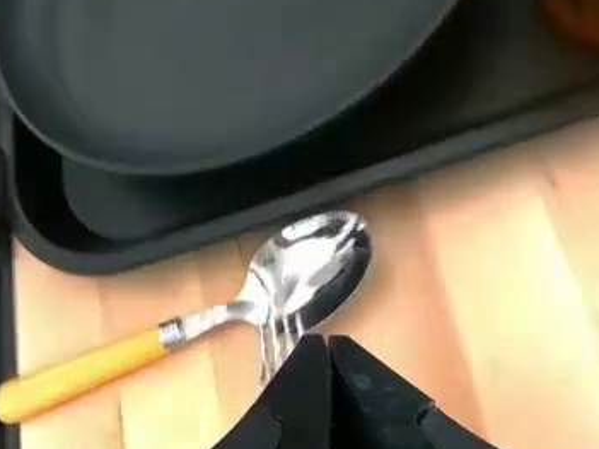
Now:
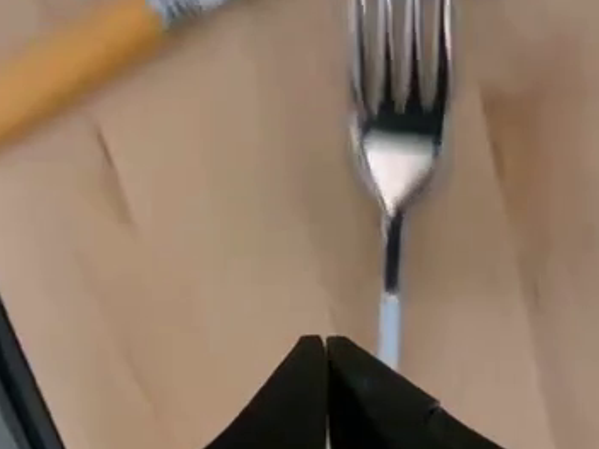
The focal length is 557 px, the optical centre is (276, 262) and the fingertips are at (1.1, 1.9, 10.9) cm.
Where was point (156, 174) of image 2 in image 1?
[145, 434]
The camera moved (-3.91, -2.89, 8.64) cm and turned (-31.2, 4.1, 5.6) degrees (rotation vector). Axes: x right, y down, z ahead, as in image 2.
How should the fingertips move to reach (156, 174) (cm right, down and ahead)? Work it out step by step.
In image 1: (145, 434)
Lens distortion: small
Without the rotation = (145, 434) rotated by (31.2, -4.1, -5.6) degrees = (107, 138)
Shift in x = 107 - 156 = -49 px
Pixels from centre = 107 - 276 = -169 px
Depth = (focal length * move right - pixels from centre * move ahead) / shift = (557 * (-3.91) - (-169) * 8.64) / (-49) = (-2177.87 - (-1460.16)) / (-49) = -717.71 / (-49) = 14.6 cm
Right of the camera = (x - centre x) * depth / focal length = (156 - 276) * 14.6 / 557 = -3.1 cm
Down from the camera = (y - centre y) * depth / focal length = (174 - 262) * 14.6 / 557 = -2.3 cm
From the fingertips = (right, down, depth) - fingertips = (-3.1, -2.3, 14.6) - (1.1, 1.9, 10.9) = (-4.2, -4.2, 3.7) cm
Between the fingers? no
